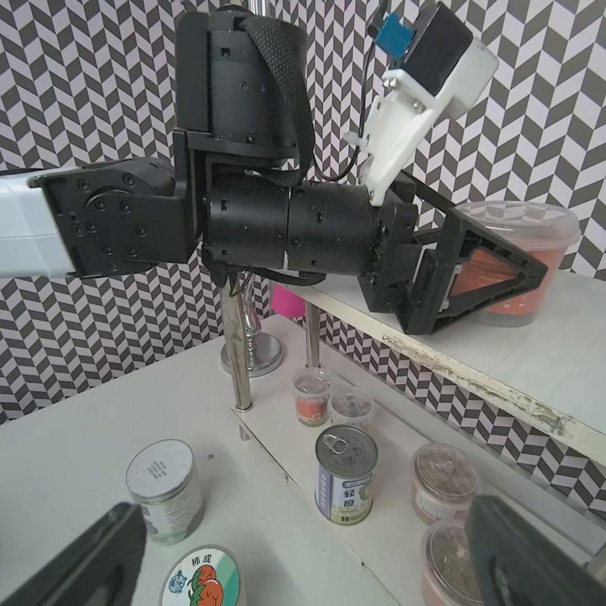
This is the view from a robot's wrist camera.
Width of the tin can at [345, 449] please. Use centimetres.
Around 6cm, I'd say.
